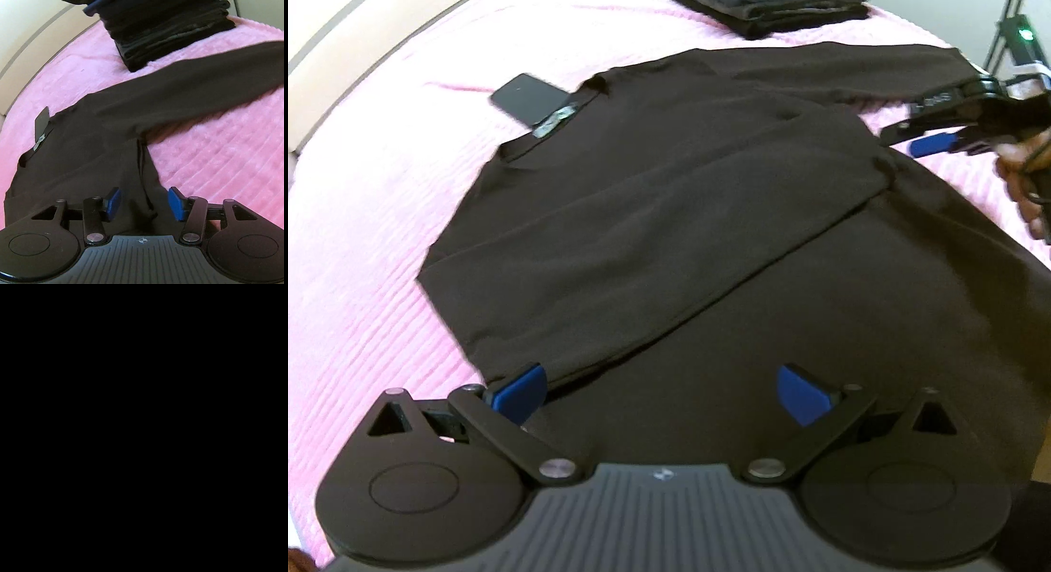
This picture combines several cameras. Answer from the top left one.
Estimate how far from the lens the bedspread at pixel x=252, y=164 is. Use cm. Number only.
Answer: 15.4
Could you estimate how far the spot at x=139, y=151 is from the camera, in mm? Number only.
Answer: 219
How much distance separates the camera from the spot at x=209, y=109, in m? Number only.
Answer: 0.211
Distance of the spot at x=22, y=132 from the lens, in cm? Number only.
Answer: 49.7
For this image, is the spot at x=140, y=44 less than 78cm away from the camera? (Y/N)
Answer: Y.
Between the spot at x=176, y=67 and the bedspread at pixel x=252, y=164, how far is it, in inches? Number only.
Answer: 8.4
